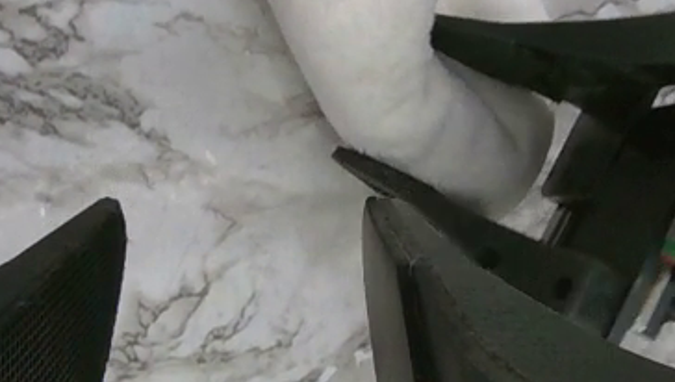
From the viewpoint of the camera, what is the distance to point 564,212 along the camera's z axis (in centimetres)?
29.2

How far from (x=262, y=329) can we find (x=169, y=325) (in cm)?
4.6

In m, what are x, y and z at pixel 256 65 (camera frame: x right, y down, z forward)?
(-0.031, -0.048, 0.304)

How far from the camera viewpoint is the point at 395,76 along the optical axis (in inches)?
11.39

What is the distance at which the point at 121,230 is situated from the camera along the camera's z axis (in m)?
0.14

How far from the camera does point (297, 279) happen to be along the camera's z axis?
0.35m

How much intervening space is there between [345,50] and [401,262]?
0.18 metres

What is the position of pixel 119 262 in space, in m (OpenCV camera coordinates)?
(-0.039, 0.012, 0.141)

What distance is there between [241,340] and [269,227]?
1.96 inches

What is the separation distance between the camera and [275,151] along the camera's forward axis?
321 mm

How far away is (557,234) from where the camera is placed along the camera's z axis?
11.19 inches

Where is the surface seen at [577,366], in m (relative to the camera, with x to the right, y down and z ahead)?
(0.021, 0.015, 0.075)

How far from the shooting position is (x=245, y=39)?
297 millimetres

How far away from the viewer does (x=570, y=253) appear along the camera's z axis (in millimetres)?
240

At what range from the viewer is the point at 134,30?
0.27m

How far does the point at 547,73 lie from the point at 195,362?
0.580 feet

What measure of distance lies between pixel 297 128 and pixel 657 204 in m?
0.14

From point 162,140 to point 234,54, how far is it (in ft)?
0.14
